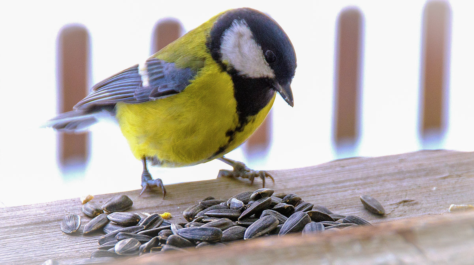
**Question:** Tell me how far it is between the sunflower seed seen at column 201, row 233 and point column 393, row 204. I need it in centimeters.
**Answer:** about 6.3 cm

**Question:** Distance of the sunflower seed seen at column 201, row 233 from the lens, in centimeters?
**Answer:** about 18.8 cm

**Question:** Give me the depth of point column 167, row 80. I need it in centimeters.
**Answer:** about 23.8 cm

